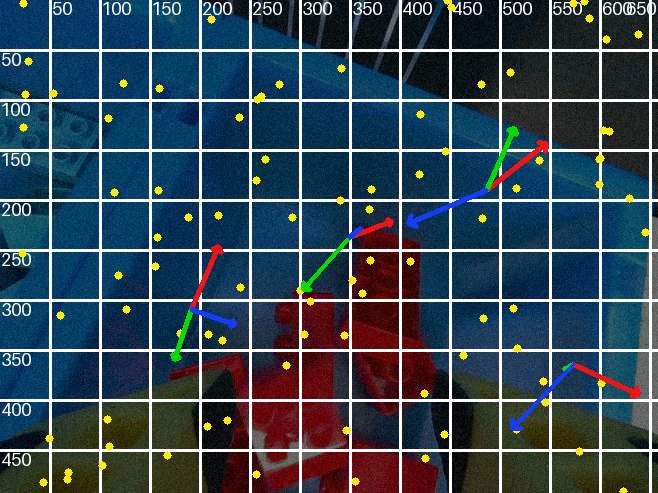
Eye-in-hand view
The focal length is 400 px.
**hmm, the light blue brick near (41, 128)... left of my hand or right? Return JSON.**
{"value": "left"}

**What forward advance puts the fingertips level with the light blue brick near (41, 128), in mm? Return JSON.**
{"value_mm": 136}

